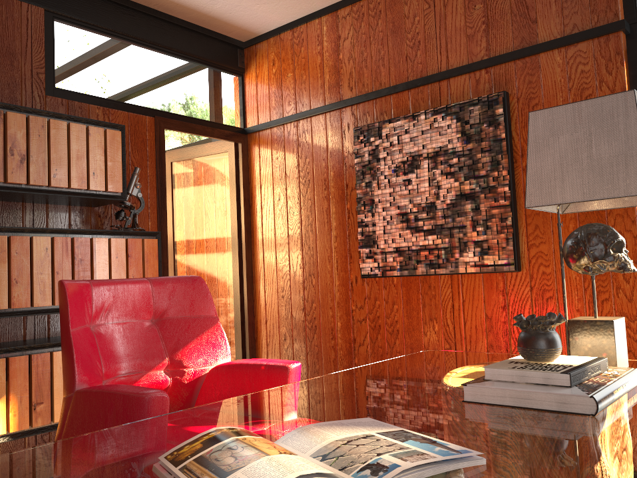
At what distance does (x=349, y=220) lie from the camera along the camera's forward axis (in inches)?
137

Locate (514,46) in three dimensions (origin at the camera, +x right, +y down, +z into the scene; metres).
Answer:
(0.95, -0.93, 2.86)

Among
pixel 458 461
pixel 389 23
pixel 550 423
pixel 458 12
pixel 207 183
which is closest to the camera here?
pixel 458 461

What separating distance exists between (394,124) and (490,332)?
3.97 feet

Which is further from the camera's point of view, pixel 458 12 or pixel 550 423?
pixel 458 12

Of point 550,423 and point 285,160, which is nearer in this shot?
point 550,423

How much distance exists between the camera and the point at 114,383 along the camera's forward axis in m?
1.98

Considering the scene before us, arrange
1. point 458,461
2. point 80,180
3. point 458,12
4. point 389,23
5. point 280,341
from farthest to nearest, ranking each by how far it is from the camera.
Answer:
point 280,341 → point 389,23 → point 458,12 → point 80,180 → point 458,461

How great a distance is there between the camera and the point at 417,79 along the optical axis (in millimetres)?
3191

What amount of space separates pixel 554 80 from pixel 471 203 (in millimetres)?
676

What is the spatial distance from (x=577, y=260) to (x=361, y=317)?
1869 mm

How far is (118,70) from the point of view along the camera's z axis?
3.37 metres

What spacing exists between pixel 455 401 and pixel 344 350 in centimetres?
219

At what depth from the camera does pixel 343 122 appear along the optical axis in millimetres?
3532

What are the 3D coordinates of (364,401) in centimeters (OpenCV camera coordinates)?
(11, 38, 137)

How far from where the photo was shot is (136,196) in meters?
3.13

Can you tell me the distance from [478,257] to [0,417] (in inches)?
88.3

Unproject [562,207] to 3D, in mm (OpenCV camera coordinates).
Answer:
(780, -101, 1894)

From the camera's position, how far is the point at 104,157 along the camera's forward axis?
2.92 meters

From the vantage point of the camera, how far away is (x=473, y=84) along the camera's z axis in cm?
300

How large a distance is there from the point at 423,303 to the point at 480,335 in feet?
1.16

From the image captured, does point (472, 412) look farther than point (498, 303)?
No

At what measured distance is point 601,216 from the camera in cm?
260
